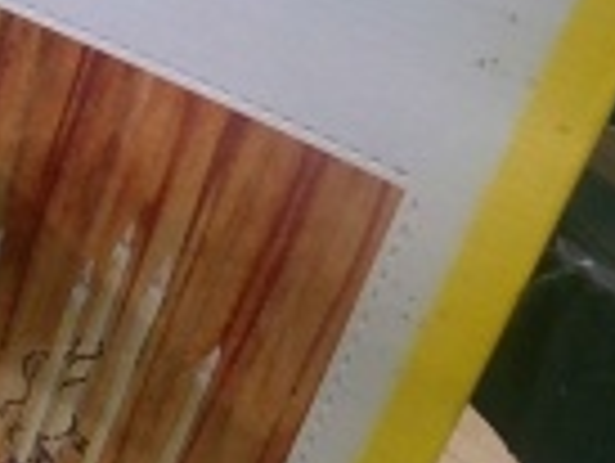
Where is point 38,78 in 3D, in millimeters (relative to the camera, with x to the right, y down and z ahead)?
(-24, -13, 83)

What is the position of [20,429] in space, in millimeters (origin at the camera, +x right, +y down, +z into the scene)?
(-28, 20, 95)

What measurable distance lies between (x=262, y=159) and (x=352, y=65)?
1.1 centimetres

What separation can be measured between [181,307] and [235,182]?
0.042 feet

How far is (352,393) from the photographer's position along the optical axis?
0.085 metres

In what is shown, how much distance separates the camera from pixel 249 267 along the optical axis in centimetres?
8.4

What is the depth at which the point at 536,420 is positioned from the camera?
86 millimetres

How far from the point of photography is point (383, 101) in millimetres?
76

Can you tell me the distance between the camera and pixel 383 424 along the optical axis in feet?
0.281

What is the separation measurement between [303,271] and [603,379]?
2.3 cm

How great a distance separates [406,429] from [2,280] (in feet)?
0.127

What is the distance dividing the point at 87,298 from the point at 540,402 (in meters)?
0.039

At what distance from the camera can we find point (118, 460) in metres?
0.093

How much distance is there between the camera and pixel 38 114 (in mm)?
84

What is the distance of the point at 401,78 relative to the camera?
0.248ft

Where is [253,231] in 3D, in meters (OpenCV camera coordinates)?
(-0.005, 0.000, 0.082)

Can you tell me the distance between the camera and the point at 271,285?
0.274 feet
